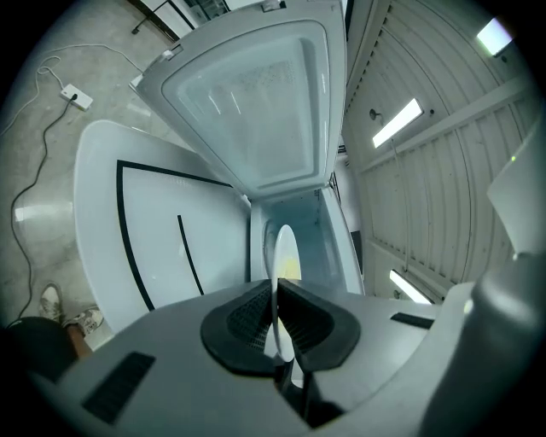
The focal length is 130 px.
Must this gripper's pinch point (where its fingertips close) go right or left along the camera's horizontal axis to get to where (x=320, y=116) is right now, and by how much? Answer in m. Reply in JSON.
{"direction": "right", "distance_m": 0.065}

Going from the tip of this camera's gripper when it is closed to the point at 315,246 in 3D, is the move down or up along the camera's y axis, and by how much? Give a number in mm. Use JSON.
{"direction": "down", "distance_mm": 71}

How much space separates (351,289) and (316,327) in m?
0.219

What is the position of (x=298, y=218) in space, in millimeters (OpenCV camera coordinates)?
(102, 5, 537)

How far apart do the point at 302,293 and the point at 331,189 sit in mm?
310

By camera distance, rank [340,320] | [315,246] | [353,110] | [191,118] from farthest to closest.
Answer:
1. [353,110]
2. [315,246]
3. [191,118]
4. [340,320]

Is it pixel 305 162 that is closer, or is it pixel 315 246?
pixel 305 162

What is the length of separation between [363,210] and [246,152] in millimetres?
3696

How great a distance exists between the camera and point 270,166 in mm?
267

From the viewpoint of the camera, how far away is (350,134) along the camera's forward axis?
2853 mm

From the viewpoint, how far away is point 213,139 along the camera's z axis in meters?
0.179

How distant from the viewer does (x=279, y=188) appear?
1.113 feet

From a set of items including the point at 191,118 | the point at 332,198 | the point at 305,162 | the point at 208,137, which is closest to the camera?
the point at 191,118

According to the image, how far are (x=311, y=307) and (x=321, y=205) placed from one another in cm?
36.0

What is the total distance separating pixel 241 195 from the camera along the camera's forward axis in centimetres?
34.1

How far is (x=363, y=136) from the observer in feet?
7.734

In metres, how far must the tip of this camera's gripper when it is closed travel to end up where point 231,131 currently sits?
0.211

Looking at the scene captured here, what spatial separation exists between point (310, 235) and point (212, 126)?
51.0 cm

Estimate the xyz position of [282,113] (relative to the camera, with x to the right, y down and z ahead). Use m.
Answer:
(0.013, -0.152, 0.160)

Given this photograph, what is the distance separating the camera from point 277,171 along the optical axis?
286 mm

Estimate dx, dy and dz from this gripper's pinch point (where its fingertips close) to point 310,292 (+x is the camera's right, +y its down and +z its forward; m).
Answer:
(0.017, -0.003, -0.033)

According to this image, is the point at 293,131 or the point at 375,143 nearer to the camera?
the point at 293,131

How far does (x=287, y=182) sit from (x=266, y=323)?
29.5 cm

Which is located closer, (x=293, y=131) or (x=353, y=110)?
(x=293, y=131)

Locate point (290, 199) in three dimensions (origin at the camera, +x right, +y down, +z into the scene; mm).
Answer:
(50, -54, 386)

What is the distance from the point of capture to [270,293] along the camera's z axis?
3.74 inches

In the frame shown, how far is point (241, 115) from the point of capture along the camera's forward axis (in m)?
0.153
